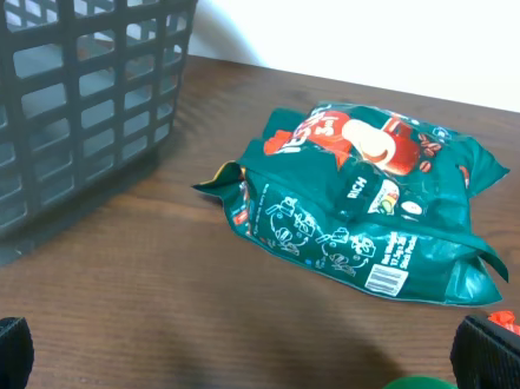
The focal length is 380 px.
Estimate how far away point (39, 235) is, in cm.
27.7
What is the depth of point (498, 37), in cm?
55.7
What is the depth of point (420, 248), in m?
0.25
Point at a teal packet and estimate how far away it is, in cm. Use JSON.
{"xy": [342, 205], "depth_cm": 27.7}
